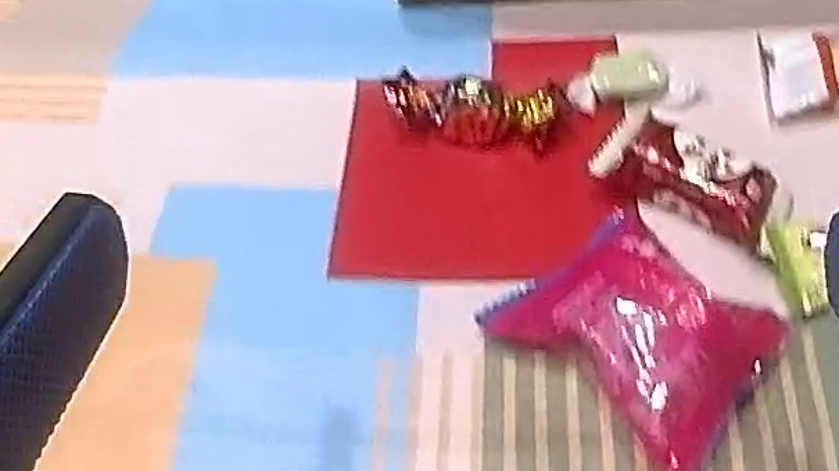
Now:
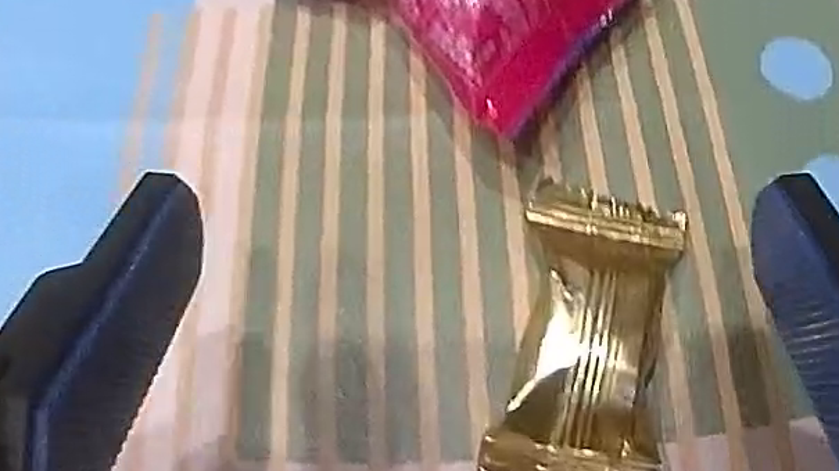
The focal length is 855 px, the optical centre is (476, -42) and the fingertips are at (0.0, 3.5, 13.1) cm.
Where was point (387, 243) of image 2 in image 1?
out of view
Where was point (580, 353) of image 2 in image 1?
out of view
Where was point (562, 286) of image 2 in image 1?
out of view
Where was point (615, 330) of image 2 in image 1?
out of view
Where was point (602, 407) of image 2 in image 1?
out of view
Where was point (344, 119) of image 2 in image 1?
[549, 451]
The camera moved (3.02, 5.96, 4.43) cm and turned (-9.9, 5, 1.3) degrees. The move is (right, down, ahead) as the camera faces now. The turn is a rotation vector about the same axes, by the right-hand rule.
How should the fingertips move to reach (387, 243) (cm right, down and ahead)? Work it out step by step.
In image 1: out of view, so can't triangulate
Depth ≈ 14.9 cm
Right of the camera ≈ -1.6 cm
Down from the camera ≈ 5.2 cm
From the fingertips = (right, down, depth) - fingertips = (-1.6, 5.2, 14.9) - (0.0, 3.5, 13.1) = (-1.6, 1.7, 1.8) cm
Between the fingers? no
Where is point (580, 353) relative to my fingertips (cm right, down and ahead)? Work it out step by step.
In image 1: out of view, so can't triangulate
Depth ≈ 12.5 cm
Right of the camera ≈ 1.7 cm
Down from the camera ≈ 6.3 cm
From the fingertips = (right, down, depth) - fingertips = (1.7, 6.3, 12.5) - (0.0, 3.5, 13.1) = (1.7, 2.8, -0.6) cm
Between the fingers? no
